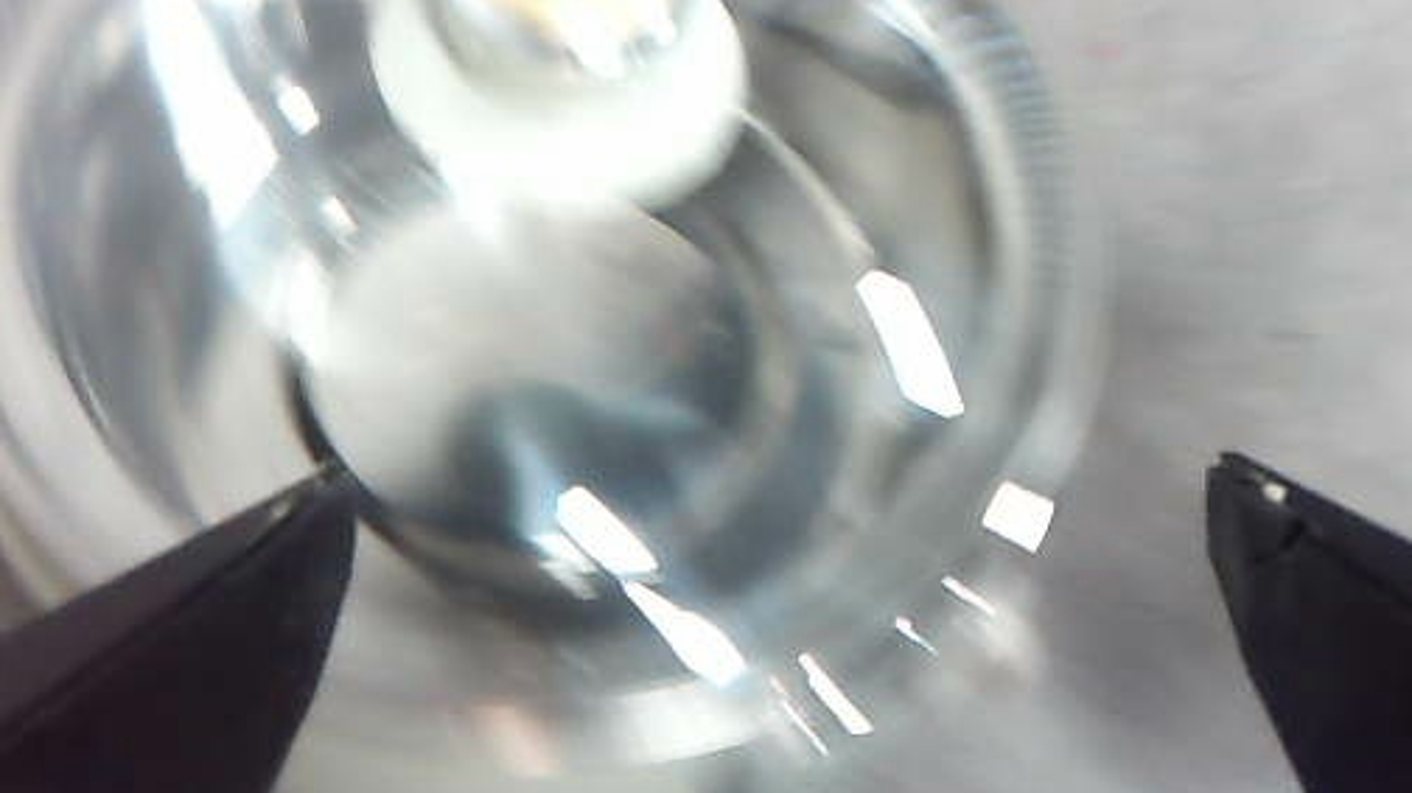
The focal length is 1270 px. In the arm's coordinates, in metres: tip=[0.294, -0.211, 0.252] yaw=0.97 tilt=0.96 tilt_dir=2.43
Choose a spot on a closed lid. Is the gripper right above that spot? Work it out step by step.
Closed lid: pixel (791, 416)
Going straight down, the gripper lands at: (683, 750)
Offset right in the image ≈ 0.034 m
Offset up in the image ≈ 0.113 m
Image right, in the arm's axes = (cos(yaw), sin(yaw)) = (cos(0.97), sin(0.97)) = (0.565, 0.825)
Image up, in the arm's axes = (-sin(yaw), cos(yaw)) = (-0.825, 0.565)
Move = offset right · image right + offset up · image up = 0.034 · (0.565, 0.825) + 0.113 · (-0.825, 0.565) = (-0.074, 0.092) m
Target = tip + move = (0.294, -0.211) + (-0.074, 0.092) = (0.220, -0.119) m
Length of the move = √((-0.074)² + 0.092²) = 0.118 m
Lined up (within 0.02 m)? 0.118 ≥ 0.02, so no
